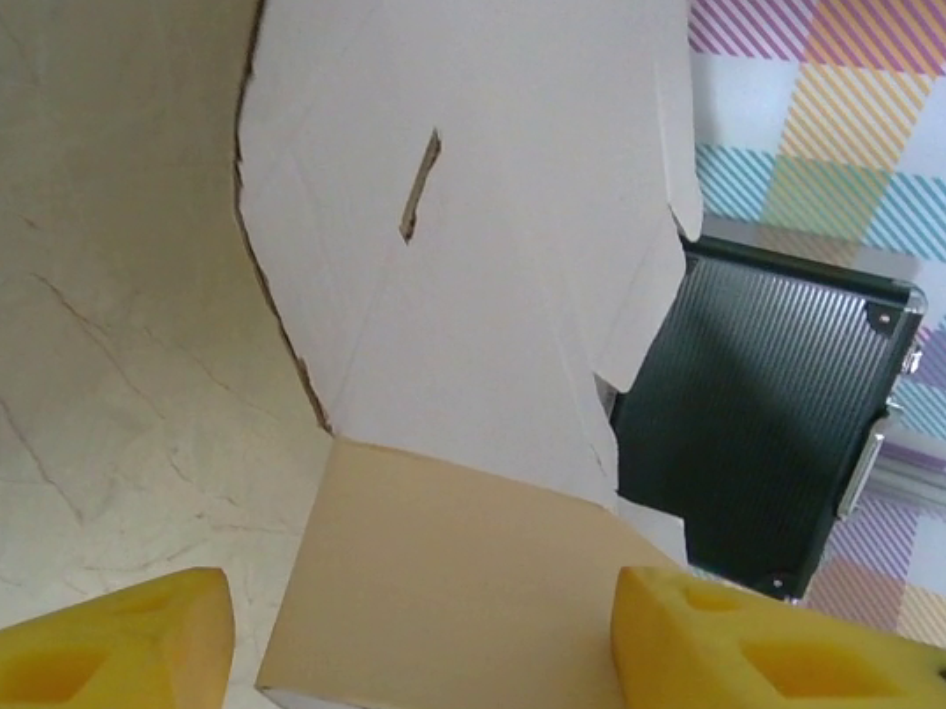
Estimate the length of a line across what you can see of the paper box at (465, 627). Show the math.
Actual size ≈ 4.7 cm
Edges: (291, 581), (614, 667)
Size in pixels = sqrt((614 - 291)^2 + (667 - 581)^2) = 334 px
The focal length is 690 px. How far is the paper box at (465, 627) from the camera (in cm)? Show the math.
Depth = focal length * actual size / size in pixels = 690 * 4.7 / 334 = 9.7 cm
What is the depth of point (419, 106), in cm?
21.1
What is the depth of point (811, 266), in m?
0.553
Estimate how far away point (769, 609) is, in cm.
7.6
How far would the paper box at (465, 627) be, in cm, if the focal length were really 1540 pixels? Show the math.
Depth = focal length * actual size / size in pixels = 1540 * 4.7 / 334 = 21.7 cm
